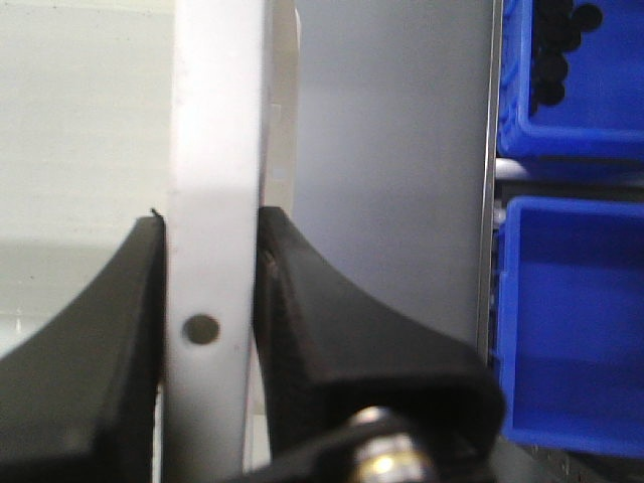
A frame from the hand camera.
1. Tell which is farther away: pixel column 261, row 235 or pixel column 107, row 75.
Pixel column 107, row 75.
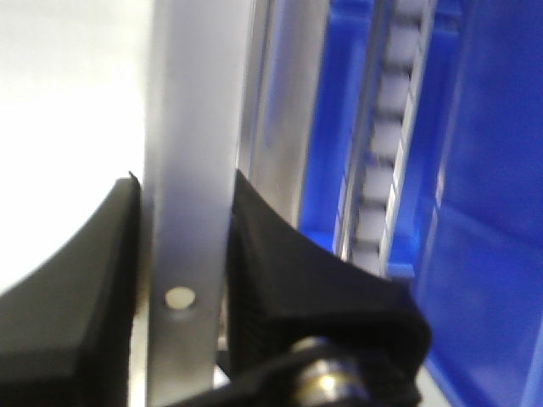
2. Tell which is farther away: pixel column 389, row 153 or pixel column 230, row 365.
Pixel column 389, row 153.
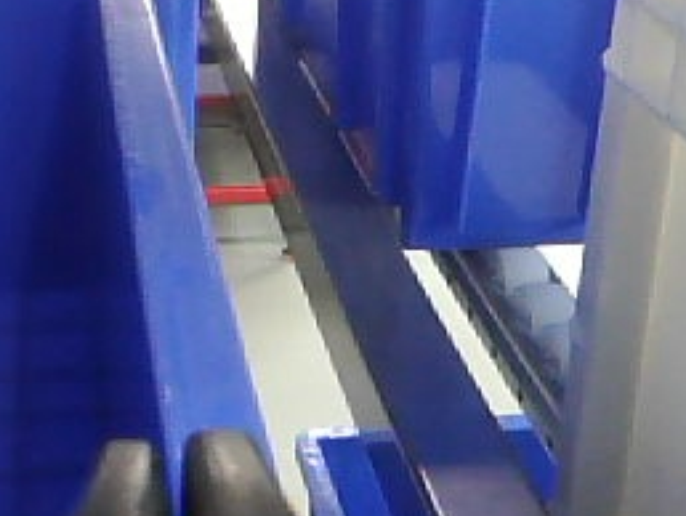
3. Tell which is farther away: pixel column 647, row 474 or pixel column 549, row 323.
Pixel column 549, row 323.
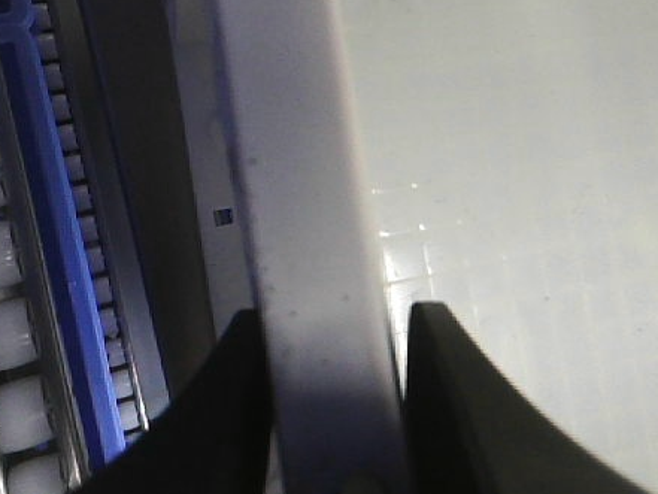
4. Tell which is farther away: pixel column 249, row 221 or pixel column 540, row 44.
Pixel column 540, row 44.
